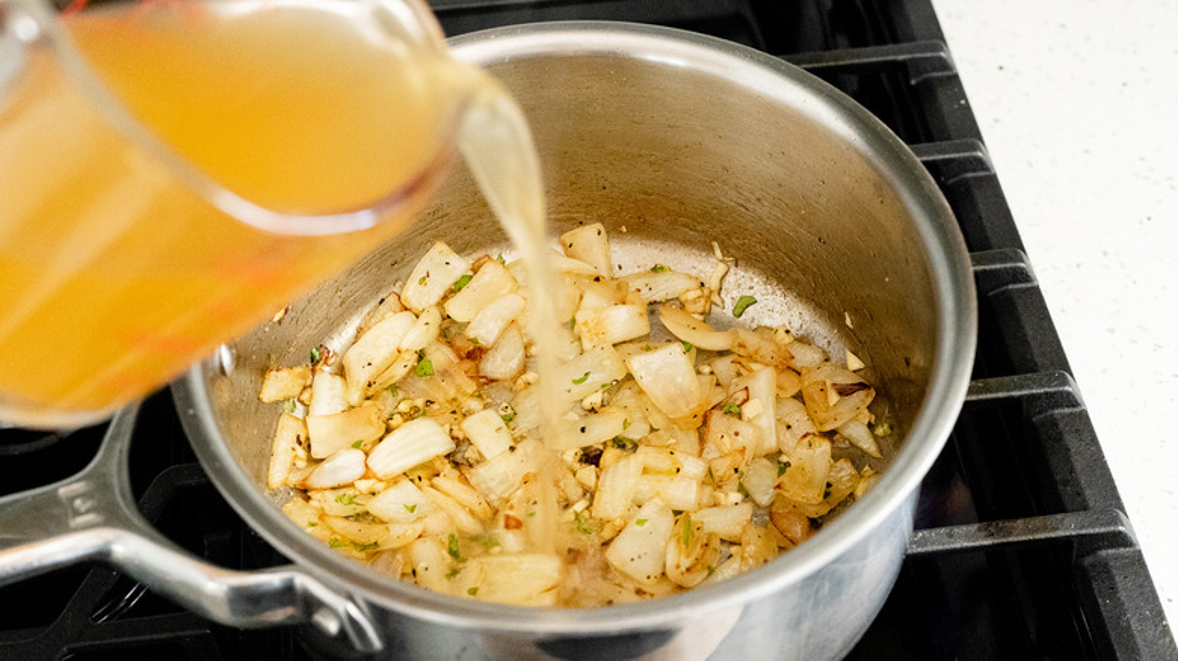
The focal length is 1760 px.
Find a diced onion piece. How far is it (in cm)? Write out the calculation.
Pixel: (511, 578)
Edge pixels: (455, 580), (559, 578)
Apparent size = √((559 − 455)² + (580 − 578)²) = 104 px
Real size ≈ 2.7 cm
Depth = focal length × real size ÷ apparent size = 1760 × 2.7 ÷ 104 = 45.7 cm
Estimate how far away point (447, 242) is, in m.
0.57
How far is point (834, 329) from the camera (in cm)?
55.2
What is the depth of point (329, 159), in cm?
37.4
